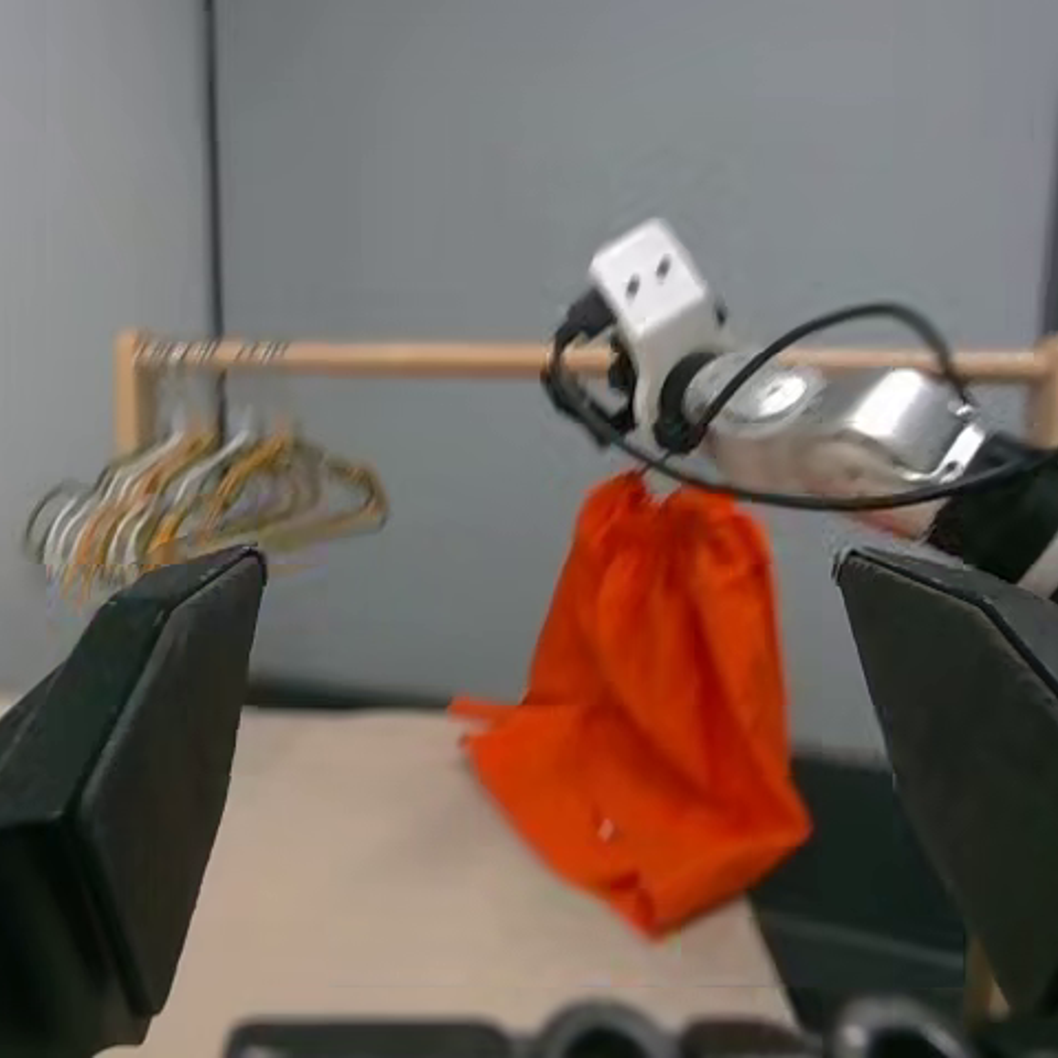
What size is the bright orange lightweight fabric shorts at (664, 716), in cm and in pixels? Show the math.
Physical size ≈ 24.3 cm
Edge pixels: (563, 877), (768, 553)
Size in pixels = √((768 - 563)² + (877 - 553)²) = 383 px
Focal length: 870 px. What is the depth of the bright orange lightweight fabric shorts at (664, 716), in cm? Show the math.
Distance from the camera = focal length · physical size / size in pixels = 870 · 24.3 / 383 = 55.2 cm
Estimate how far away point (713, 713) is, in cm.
54.5
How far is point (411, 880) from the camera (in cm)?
48.9
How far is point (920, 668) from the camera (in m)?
0.09
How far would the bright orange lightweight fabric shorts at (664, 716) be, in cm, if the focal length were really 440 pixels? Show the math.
Distance from the camera = focal length · physical size / size in pixels = 440 · 24.3 / 383 = 27.9 cm
